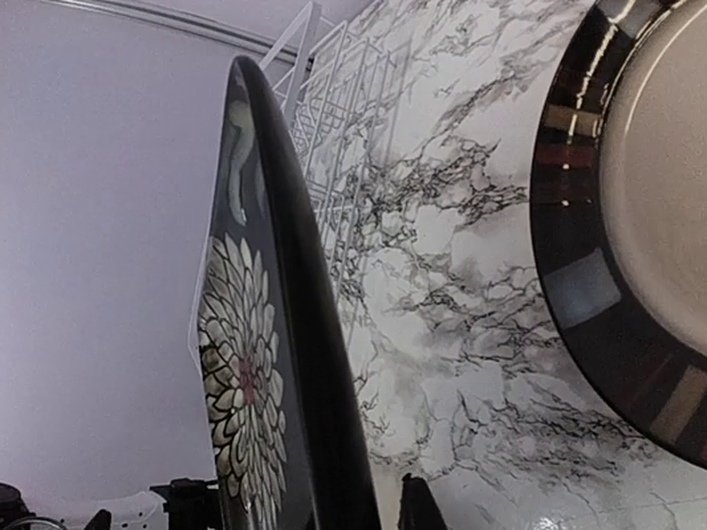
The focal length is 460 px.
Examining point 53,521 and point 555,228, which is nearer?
point 555,228

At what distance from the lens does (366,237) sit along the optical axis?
1.485 ft

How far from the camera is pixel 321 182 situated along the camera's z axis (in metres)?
0.598

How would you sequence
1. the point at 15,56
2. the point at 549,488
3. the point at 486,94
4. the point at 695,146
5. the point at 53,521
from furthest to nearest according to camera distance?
the point at 15,56, the point at 53,521, the point at 486,94, the point at 549,488, the point at 695,146

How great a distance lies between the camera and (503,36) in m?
0.312

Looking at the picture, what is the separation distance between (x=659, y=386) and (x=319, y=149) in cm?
57.1

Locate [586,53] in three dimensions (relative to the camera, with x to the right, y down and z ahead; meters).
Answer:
(0.111, -0.102, 0.184)

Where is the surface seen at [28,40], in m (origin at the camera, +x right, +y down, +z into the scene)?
(-0.583, -0.406, 0.609)

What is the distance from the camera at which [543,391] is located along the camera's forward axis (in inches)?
8.98

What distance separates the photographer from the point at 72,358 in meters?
0.677

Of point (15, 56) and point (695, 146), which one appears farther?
point (15, 56)

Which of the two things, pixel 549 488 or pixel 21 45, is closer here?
pixel 549 488

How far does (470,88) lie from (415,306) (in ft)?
0.592

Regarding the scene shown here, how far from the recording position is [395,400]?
0.351 meters

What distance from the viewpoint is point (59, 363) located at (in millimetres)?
667

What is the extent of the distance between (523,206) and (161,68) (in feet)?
2.359

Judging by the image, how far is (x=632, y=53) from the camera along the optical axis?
16.7cm

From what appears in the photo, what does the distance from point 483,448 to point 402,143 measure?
0.284 m

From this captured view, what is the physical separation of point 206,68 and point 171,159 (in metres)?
0.185

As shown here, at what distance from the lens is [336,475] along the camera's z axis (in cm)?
7.0

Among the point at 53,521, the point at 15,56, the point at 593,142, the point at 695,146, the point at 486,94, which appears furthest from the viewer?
the point at 15,56

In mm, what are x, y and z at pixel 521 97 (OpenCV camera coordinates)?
(115, -115, 284)

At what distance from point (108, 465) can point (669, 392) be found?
0.866 meters
